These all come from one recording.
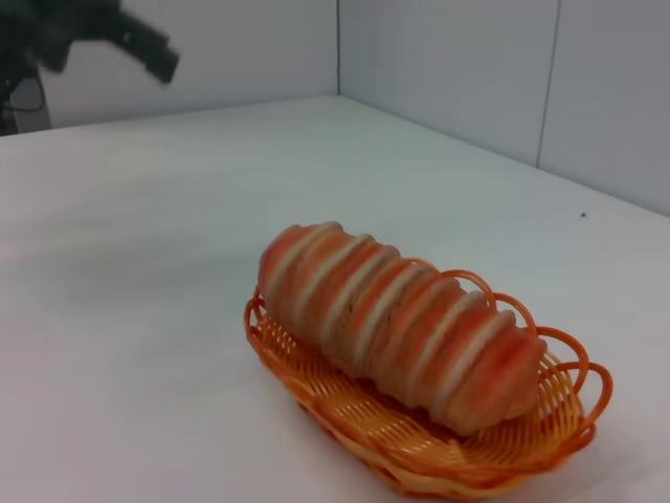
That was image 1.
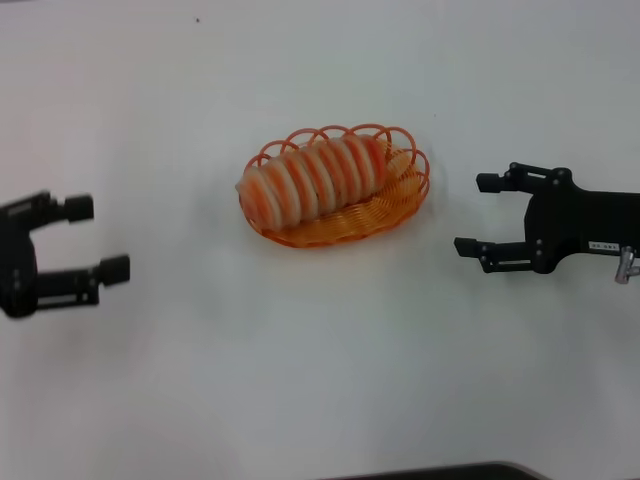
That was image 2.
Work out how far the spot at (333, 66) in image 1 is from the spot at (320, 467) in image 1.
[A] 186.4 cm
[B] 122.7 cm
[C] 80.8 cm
C
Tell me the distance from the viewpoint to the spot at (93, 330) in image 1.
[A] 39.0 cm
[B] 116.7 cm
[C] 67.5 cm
A
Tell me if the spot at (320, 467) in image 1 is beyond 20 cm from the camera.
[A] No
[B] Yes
B
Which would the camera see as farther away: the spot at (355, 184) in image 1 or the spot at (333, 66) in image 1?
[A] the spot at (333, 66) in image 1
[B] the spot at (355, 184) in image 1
A
